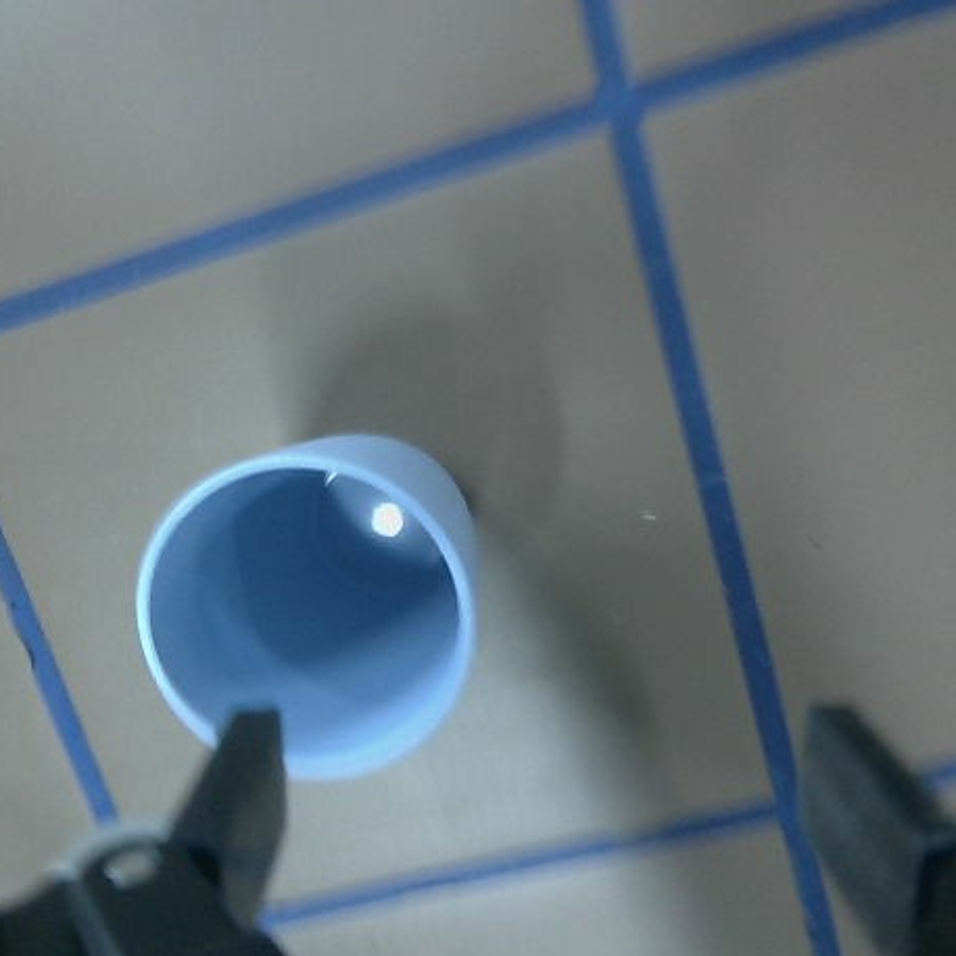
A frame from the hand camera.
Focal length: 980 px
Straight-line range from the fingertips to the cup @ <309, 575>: 16.4cm.
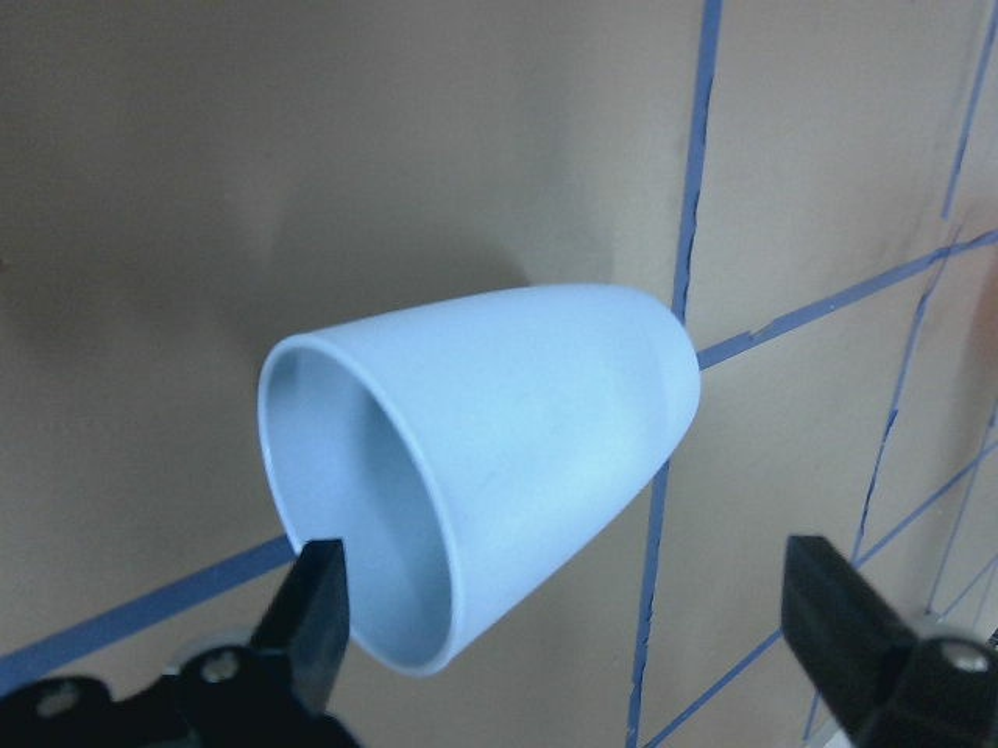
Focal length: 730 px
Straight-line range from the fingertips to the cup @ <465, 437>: 3.6cm.
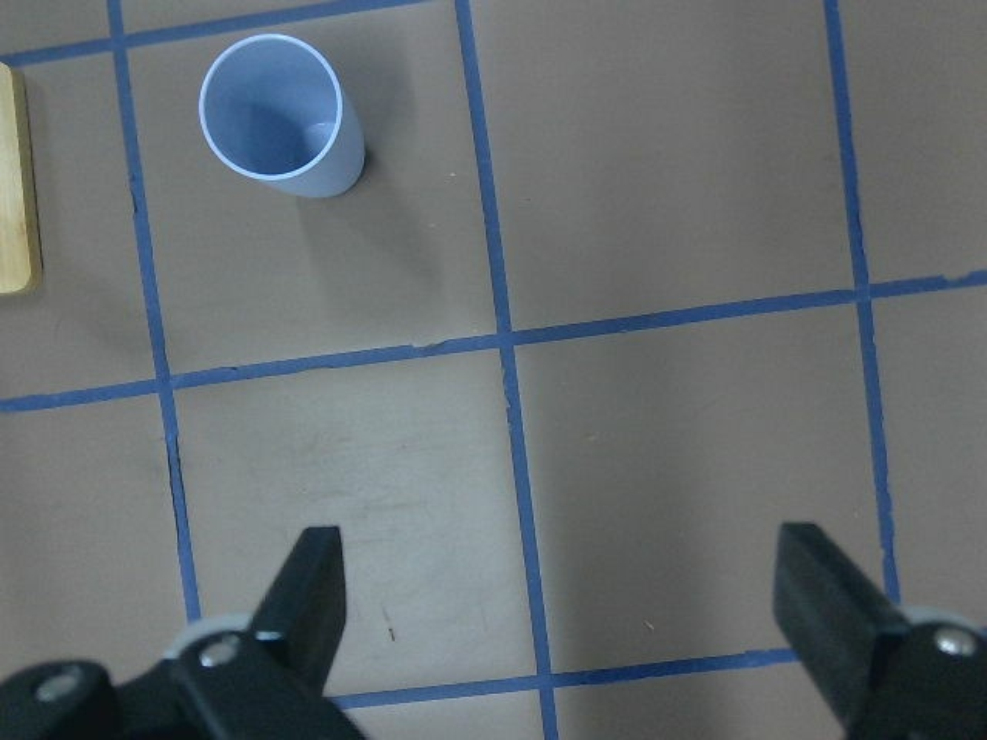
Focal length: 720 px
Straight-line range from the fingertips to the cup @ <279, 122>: 39.4cm.
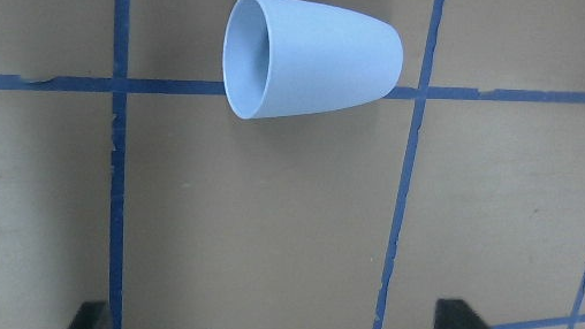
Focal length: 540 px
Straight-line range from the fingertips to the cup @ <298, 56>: 20.0cm.
